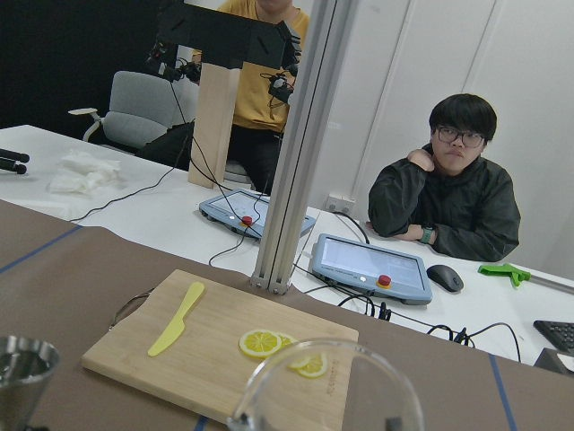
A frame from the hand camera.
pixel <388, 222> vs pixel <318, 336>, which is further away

pixel <388, 222>

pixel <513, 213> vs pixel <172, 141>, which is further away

pixel <172, 141>

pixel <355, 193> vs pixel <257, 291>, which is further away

pixel <355, 193>

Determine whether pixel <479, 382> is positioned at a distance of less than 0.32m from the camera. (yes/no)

no

